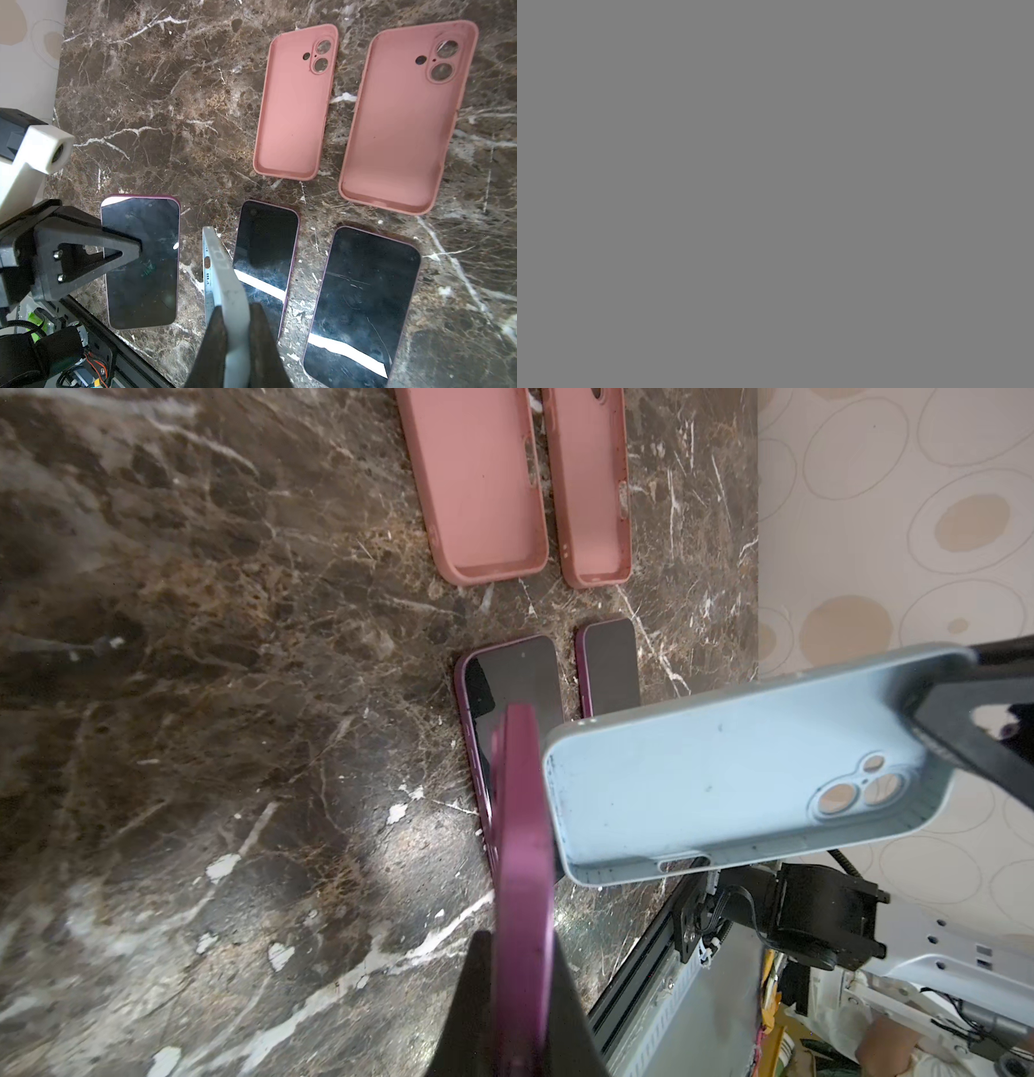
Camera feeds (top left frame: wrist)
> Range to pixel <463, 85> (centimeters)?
18.7 cm
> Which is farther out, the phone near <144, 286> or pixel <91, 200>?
pixel <91, 200>
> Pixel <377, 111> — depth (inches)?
8.5 in
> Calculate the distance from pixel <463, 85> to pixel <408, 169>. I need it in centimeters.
6.9 cm
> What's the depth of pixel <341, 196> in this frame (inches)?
8.8 in
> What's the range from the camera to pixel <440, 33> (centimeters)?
19.9 cm
